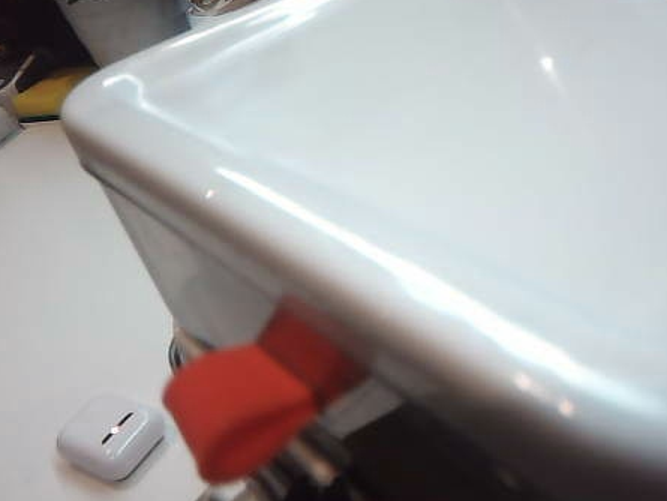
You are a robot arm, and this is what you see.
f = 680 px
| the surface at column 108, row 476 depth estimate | 38 centimetres. |
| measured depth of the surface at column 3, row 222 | 70 centimetres. |
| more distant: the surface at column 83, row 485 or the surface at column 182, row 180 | The surface at column 83, row 485. |
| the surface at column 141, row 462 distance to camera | 39 centimetres. |
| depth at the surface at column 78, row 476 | 40 centimetres. |
